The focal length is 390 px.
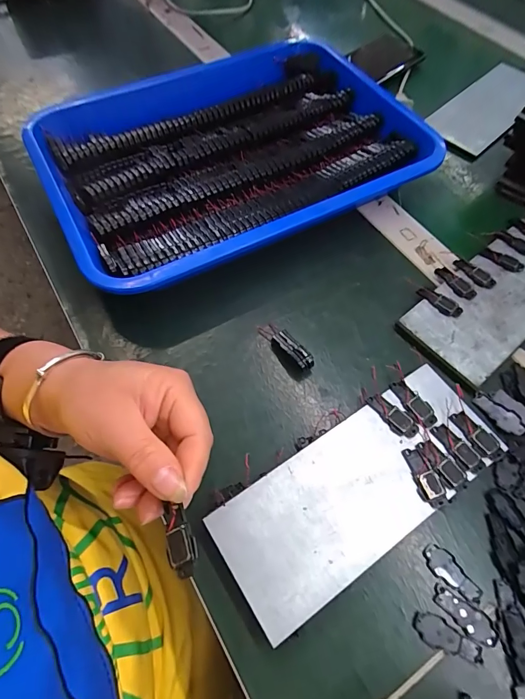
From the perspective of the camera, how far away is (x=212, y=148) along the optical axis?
403mm

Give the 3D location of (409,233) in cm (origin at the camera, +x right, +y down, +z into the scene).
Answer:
(14.5, -11.4, 38.2)

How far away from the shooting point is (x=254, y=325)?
0.329 metres

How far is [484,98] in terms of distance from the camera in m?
0.505

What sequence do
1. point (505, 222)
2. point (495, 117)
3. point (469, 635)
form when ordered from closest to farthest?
point (469, 635) → point (505, 222) → point (495, 117)

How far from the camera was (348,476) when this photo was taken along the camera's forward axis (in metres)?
0.259

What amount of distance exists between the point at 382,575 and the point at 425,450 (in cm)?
8.4

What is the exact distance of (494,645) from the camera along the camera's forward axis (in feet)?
0.751

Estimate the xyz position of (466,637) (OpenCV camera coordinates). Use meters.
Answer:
(0.121, 0.171, 0.230)

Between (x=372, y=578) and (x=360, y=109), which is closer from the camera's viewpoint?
(x=372, y=578)

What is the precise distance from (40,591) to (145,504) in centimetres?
7.4

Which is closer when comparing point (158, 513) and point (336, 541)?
point (158, 513)

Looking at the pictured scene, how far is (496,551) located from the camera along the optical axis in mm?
251

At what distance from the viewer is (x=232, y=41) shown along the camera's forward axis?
672mm

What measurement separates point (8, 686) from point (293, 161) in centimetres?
42.5

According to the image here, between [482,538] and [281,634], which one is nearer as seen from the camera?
[281,634]

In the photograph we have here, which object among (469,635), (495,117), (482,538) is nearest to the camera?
(469,635)

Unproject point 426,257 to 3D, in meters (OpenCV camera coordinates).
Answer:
(0.155, -0.087, 0.367)

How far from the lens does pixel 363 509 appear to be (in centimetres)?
25.0

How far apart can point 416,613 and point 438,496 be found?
7.1 cm

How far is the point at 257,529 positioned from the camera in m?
0.244

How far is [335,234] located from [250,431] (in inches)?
8.49

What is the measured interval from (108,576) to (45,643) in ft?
0.223
